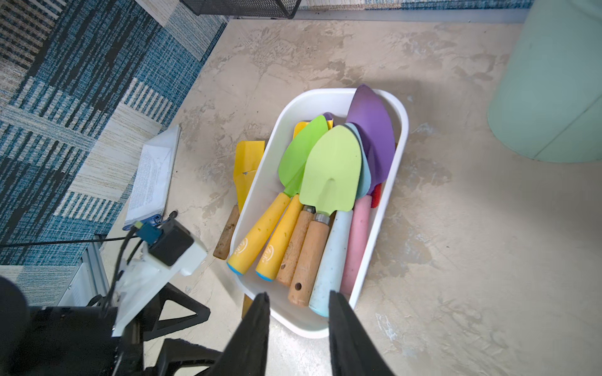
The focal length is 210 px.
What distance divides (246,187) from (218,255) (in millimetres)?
106

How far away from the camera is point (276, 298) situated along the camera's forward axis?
0.794ft

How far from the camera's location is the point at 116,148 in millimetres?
582

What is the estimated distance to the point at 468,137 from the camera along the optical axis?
0.234 m

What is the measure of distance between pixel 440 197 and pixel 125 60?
2.353 feet

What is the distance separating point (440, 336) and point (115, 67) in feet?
2.536

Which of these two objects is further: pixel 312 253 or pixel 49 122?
pixel 49 122

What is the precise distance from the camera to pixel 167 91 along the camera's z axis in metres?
0.611

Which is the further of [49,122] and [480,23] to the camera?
[49,122]

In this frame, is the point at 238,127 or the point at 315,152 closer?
the point at 315,152

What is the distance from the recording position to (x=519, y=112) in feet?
0.608

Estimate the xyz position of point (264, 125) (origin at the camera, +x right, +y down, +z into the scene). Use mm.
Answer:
(-61, -106, 399)

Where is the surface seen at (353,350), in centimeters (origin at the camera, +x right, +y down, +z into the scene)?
(1.7, 4.5, 6.3)

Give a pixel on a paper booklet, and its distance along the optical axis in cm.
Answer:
(153, 176), 54.7 cm

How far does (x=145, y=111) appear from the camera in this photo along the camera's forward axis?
593 millimetres

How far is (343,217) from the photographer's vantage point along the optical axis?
23.0 cm

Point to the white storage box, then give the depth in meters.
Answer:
(308, 329), 0.199 meters

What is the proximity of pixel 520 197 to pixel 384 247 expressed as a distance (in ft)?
0.436

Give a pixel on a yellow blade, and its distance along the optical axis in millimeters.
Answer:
(249, 156), 370 millimeters

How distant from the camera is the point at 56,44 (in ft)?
1.445
